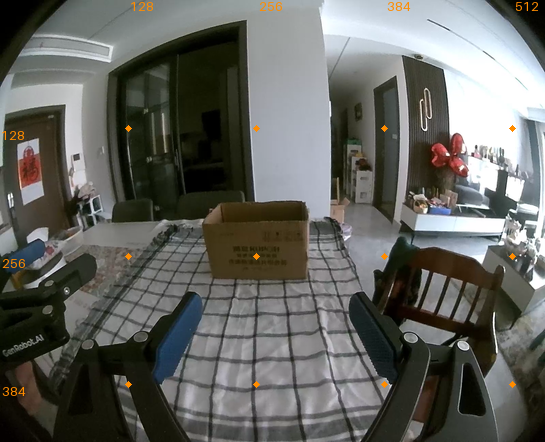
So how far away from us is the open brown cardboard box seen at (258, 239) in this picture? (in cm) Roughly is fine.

Looking through the camera, the open brown cardboard box seen at (258, 239) is about 44 cm away.

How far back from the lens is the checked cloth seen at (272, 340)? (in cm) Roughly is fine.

Seen from the camera, the checked cloth seen at (272, 340) lies at a depth of 33 cm.

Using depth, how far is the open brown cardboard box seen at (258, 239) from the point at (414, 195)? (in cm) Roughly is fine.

As the crow flies, the open brown cardboard box seen at (258, 239) to the point at (414, 195) is 228 cm.

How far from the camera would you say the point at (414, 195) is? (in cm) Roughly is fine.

The photo places the point at (414, 195) at a depth of 199 cm.

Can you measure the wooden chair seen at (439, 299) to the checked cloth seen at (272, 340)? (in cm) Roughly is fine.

The direct distance between the wooden chair seen at (439, 299) and the checked cloth seen at (272, 340) works out to 46 cm.

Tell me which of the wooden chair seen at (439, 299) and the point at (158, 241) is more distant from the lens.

In this photo, of the wooden chair seen at (439, 299) and the point at (158, 241), the more distant one is the point at (158, 241).

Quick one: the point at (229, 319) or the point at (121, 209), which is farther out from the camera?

From the camera's viewpoint, the farther of the point at (121, 209) and the point at (229, 319) is the point at (121, 209).

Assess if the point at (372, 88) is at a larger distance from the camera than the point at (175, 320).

Yes

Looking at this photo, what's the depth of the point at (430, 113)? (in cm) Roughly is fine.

The camera's distance to the point at (430, 113) comes out to 165 cm.

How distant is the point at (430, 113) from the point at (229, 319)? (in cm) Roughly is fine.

From the point at (229, 319) to the point at (430, 113) it is 279 cm.

